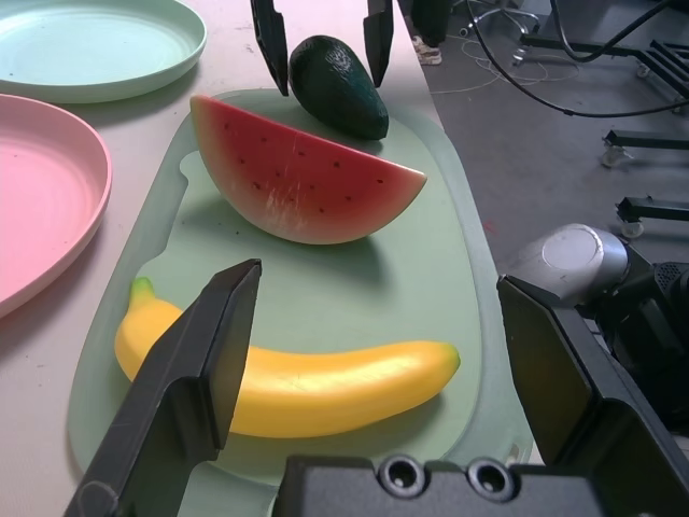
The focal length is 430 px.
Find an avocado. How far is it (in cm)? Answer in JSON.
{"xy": [331, 83], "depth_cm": 31.2}
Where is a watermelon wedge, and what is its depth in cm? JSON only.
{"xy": [309, 189], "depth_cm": 23.7}
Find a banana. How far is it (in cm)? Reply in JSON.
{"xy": [295, 395], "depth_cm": 17.3}
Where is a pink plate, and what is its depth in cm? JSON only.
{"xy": [56, 175], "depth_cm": 27.1}
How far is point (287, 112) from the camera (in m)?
0.356
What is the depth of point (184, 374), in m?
0.078
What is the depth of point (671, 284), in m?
0.411
